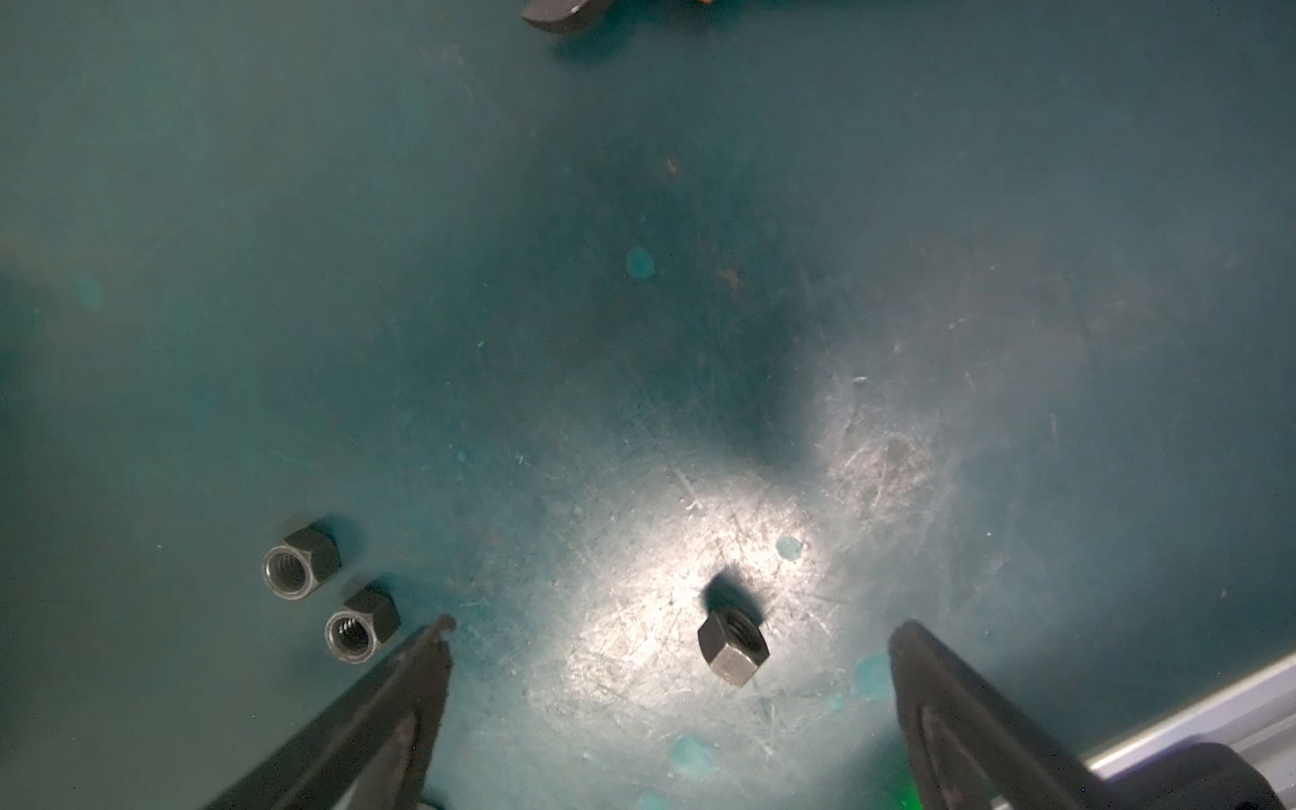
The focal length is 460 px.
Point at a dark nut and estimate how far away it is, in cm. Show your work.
Position in the image: (731, 639)
Edges: (711, 668), (751, 621)
Apparent size = √((751 − 711)² + (668 − 621)²) = 62 px
Actual size ≈ 2.0 cm
Distance from the camera = focal length × actual size / apparent size = 460 × 2.0 / 62 = 14.8 cm
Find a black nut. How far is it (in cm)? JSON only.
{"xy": [362, 626], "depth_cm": 17.7}
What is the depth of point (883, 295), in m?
0.141
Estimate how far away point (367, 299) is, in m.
0.160
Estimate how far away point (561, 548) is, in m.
0.166
